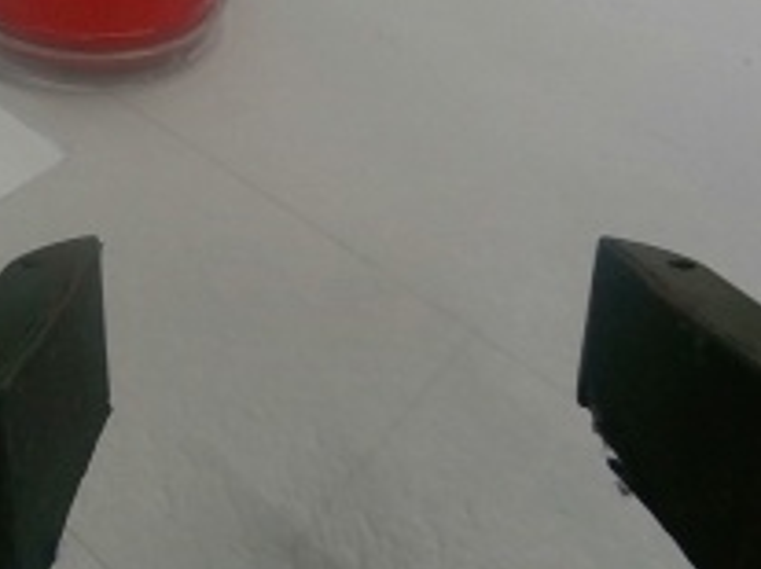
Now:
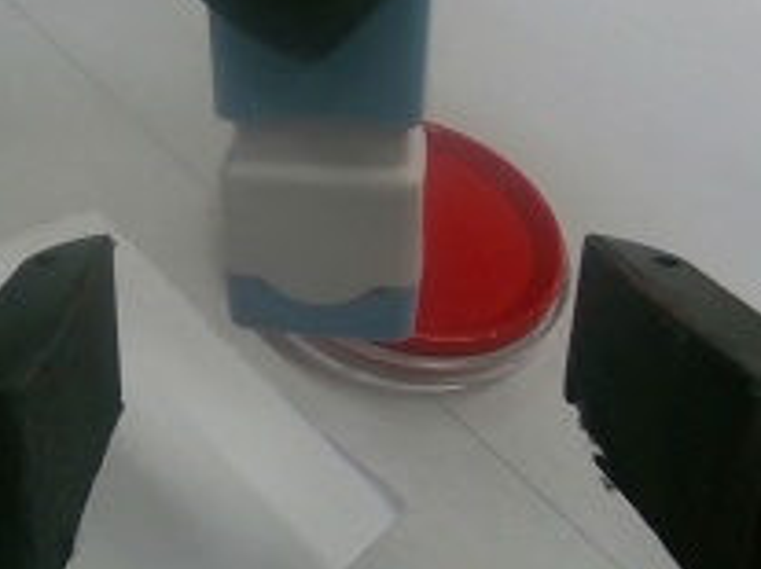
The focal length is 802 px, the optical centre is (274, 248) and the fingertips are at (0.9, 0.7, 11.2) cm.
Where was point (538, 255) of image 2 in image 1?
out of view
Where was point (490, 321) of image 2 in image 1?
[150, 24]
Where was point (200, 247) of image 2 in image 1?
out of view
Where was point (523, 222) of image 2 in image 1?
out of view
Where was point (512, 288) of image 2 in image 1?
[175, 5]
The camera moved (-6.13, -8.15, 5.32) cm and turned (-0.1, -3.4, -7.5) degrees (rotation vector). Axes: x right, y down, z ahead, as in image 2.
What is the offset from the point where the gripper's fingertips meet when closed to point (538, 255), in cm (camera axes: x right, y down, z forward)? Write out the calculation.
In image 1: out of view, so can't triangulate
Estimated depth ≈ 18.9 cm
Right of the camera = (x - centre x) · depth / focal length = (538 - 274) · 18.9 / 802 = 6.2 cm
Down from the camera = (y - centre y) · depth / focal length = (255 - 248) · 18.9 / 802 = 0.2 cm
From the fingertips = (right, down, depth) - fingertips = (6.2, 0.2, 18.9) - (0.9, 0.7, 11.2) = (5.3, -0.5, 7.7) cm
Would closing now pinch that exact spot? no
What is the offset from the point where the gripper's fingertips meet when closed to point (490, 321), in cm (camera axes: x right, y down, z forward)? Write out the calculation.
In image 1: (150, 24)
Lens distortion: small
With the camera's turn undone = (150, 24) rotated by (0.1, 3.4, 7.5) degrees = (228, 13)
Shift in y = 13 - 321 = -308 px
Pixels from centre = 13 - 248 = -235 px
Depth = (focal length · move down - pixels from centre · move ahead) / shift = (802 · (-8.15) - (-235) · 5.32) / (-308) = (-6536.3 - (-1250.2)) / (-308) = -5286.1 / (-308) = 17.2 cm
Right of the camera = (x - centre x) · depth / focal length = (490 - 274) · 17.2 / 802 = 4.6 cm
Down from the camera = (y - centre y) · depth / focal length = (321 - 248) · 17.2 / 802 = 1.6 cm
From the fingertips = (right, down, depth) - fingertips = (4.6, 1.6, 17.2) - (0.9, 0.7, 11.2) = (3.7, 0.9, 6.0) cm
Would closing now pinch that exact spot? no
